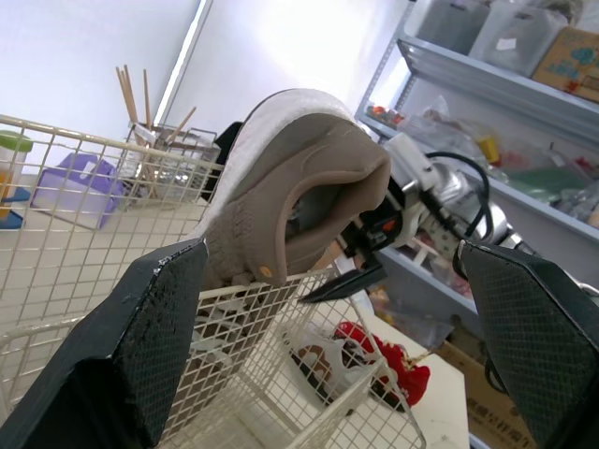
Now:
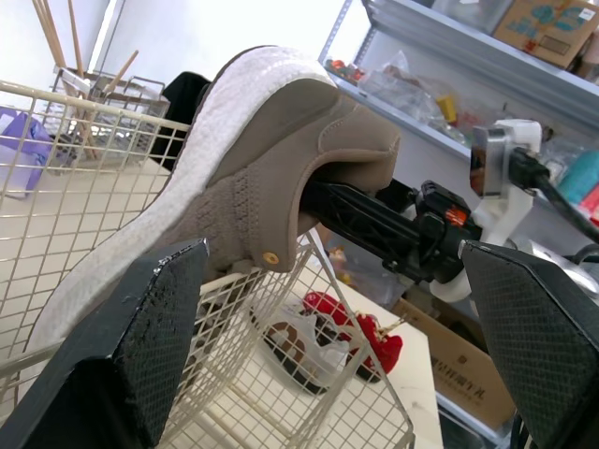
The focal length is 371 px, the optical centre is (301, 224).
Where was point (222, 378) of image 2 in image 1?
[254, 388]
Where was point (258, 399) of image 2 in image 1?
[286, 411]
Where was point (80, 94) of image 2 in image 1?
[147, 144]
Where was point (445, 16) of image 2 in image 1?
[483, 62]
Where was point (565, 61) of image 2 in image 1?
out of view
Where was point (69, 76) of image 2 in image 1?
[140, 129]
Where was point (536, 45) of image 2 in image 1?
[578, 85]
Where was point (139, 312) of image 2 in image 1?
on the gripper
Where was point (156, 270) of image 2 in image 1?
on the gripper
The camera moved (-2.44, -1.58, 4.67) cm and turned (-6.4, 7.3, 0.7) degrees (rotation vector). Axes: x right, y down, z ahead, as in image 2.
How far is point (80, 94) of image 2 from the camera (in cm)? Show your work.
Match in image 1: (147, 144)
Lens distortion: small
With the camera's turn undone = (147, 144) rotated by (6.4, -7.3, -0.7) degrees = (81, 95)
Parallax in x = 81 - 80 = 1 px, too small to triangulate
Depth ≈ 54.5 cm
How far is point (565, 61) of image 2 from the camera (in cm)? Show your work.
Match in image 1: out of view, so can't triangulate
Depth ≈ 114.2 cm
